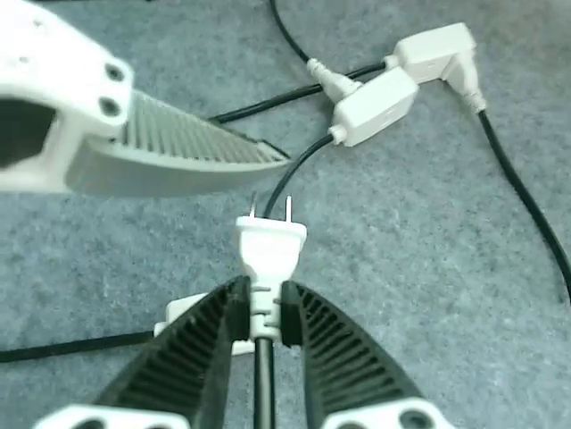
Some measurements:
1. How much farther into the scene does the spot at column 390, row 172 lie than the spot at column 325, row 310, in centimetres?
approx. 12.8 centimetres
2. What is the direct line distance between the spot at column 459, row 288 and the spot at column 131, row 263, in centimetres?
approx. 17.4 centimetres
3. Say the depth of the spot at column 310, row 142. (in centimetres)
approx. 24.4 centimetres
4. Is it more than 19 centimetres from the camera to the spot at column 102, row 181? (Y/N)
N
5. Need depth of the spot at column 459, row 288 from the camera. (in centimetres)
approx. 21.7 centimetres
6. Work out how far the spot at column 310, row 142 is from the spot at column 102, row 181. (in centimetres)
approx. 15.7 centimetres
